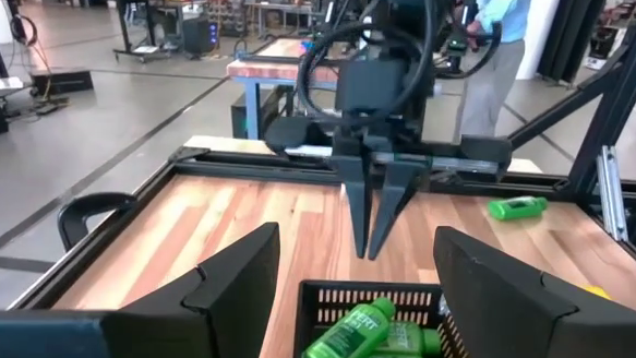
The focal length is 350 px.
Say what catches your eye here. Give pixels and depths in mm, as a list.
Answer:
- black basket [346, 285]: 354 mm
- green bottles [351, 332]: 302 mm

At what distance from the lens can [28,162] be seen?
259.0 cm

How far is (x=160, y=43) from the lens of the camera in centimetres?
517.3

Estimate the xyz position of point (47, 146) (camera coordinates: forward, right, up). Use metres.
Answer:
(2.827, -2.144, 0.254)

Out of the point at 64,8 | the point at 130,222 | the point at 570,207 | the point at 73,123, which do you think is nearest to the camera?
the point at 130,222

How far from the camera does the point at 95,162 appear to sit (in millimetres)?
2636

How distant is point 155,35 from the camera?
16.966 feet

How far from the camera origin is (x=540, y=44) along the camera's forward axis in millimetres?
4456

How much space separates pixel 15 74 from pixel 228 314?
4.949 metres

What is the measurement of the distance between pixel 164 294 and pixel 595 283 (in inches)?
21.70

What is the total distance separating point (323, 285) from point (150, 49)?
568.5cm

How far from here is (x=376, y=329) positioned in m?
0.309

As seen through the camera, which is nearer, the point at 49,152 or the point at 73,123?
the point at 49,152

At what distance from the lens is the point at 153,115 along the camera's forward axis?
3526 millimetres

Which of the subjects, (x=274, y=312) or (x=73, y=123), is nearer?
(x=274, y=312)

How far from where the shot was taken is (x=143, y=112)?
357.9cm

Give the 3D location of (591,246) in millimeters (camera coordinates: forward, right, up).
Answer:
(511, 409, -100)

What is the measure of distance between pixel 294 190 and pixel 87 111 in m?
3.770
